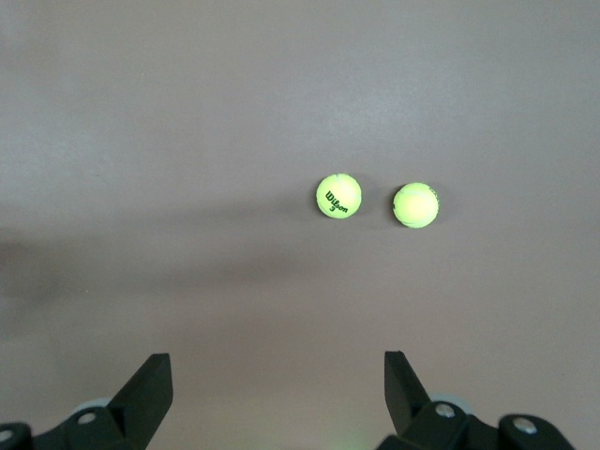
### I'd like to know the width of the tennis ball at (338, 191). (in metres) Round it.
about 0.06 metres

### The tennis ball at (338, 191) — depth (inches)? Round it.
about 20 inches

